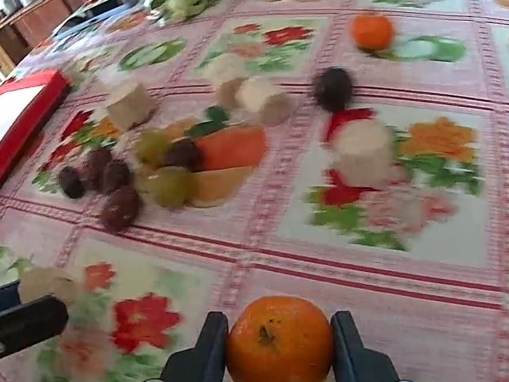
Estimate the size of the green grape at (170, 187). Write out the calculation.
True span: about 2.3 cm
Edge pixels: (170, 166), (170, 208)
Apparent span = 208 - 166 = 42 px
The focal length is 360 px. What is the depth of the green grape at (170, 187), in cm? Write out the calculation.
Distance = focal length * true span / apparent span = 360 * 2.3 / 42 = 19.7 cm
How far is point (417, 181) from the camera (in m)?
0.167
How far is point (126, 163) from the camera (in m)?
0.212
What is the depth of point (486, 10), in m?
0.231
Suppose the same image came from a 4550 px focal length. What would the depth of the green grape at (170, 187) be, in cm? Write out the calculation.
Distance = focal length * true span / apparent span = 4550 * 2.3 / 42 = 249.2 cm
